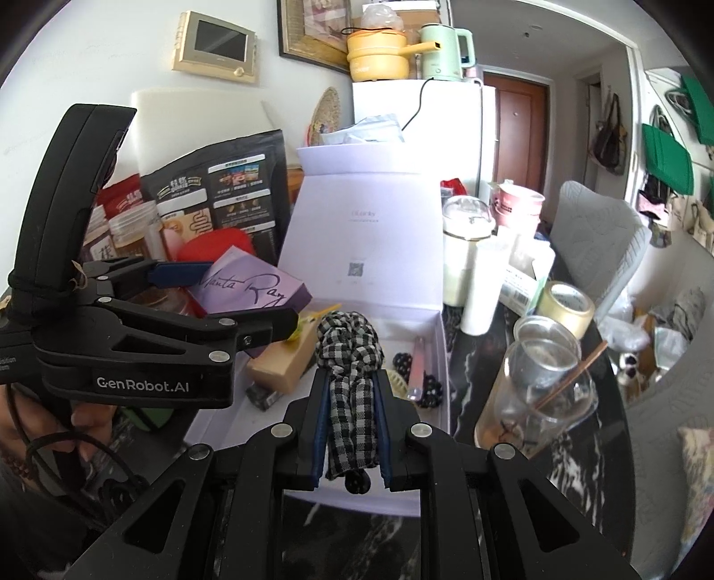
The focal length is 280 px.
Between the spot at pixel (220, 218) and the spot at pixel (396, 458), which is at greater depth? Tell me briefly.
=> Probably the spot at pixel (220, 218).
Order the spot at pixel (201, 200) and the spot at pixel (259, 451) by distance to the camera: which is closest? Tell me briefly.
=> That would be the spot at pixel (259, 451).
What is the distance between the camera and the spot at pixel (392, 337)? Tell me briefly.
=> Around 0.357 m.
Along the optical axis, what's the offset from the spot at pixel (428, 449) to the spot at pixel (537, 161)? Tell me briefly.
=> It's 2.569 m farther away.
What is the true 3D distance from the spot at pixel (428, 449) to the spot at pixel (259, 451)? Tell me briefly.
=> 0.046 m or so.
